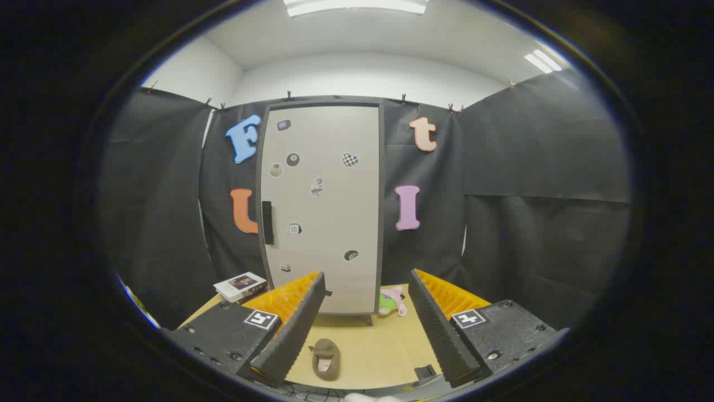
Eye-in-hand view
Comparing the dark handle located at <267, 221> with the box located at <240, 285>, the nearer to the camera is the dark handle.
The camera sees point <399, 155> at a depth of 109.5 cm.
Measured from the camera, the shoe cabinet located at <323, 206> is 51.6 cm away.
